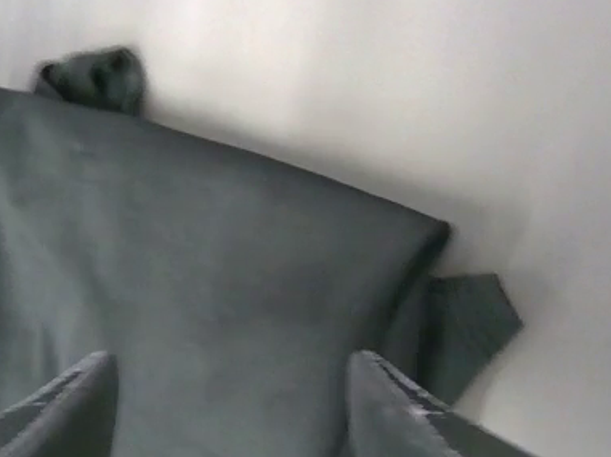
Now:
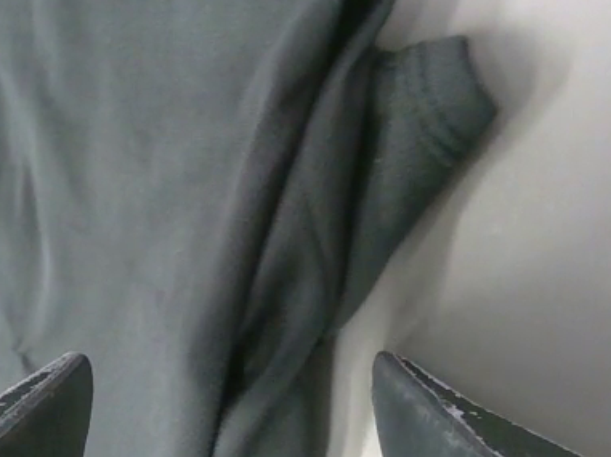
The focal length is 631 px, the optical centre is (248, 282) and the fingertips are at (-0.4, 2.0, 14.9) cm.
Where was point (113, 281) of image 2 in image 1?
[153, 445]
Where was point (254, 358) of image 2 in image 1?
out of view
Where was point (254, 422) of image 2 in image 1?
out of view
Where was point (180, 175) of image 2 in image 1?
[248, 360]
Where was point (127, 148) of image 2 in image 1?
[184, 330]
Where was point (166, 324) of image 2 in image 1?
out of view
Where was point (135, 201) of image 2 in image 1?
[190, 376]
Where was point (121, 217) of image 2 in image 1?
[170, 388]
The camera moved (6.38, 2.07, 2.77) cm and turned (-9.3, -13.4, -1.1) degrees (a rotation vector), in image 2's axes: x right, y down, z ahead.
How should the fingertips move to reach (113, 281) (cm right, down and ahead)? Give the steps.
In image 1: (153, 445)
Lens distortion: small
With the camera's turn undone = (153, 445) rotated by (9.3, 13.4, 1.1) degrees = (300, 338)
Disparity in x = 300 - 113 = 187 px
Pixels from centre = 300 - 248 = 52 px
Depth = (focal length × move right - pixels from centre × move ahead) / disparity = (631 × 6.38 - 52 × 2.77) / 187 = (4025.78 - 144.04) / 187 = 3881.74 / 187 = 20.8 cm
Right of the camera = (x - centre x) × depth / focal length = (113 - 248) × 20.8 / 631 = -4.5 cm
Down from the camera = (y - centre y) × depth / focal length = (281 - 282) × 20.8 / 631 = 0.0 cm
Offset = (right, down, depth) - fingertips = (-4.5, 0.0, 20.8) - (-0.4, 2.0, 14.9) = (-4.1, -2.0, 5.9) cm
Would the fingertips close on that exact spot? no
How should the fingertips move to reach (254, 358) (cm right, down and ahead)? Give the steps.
In image 1: out of view, so can't triangulate
Depth ≈ 15.2 cm
Right of the camera = (x - centre x) × depth / focal length = (254 - 248) × 15.2 / 631 = 0.1 cm
Down from the camera = (y - centre y) × depth / focal length = (358 - 282) × 15.2 / 631 = 1.8 cm
Offset = (right, down, depth) - fingertips = (0.1, 1.8, 15.2) - (-0.4, 2.0, 14.9) = (0.5, -0.2, 0.3) cm
Would the fingertips close on that exact spot? yes
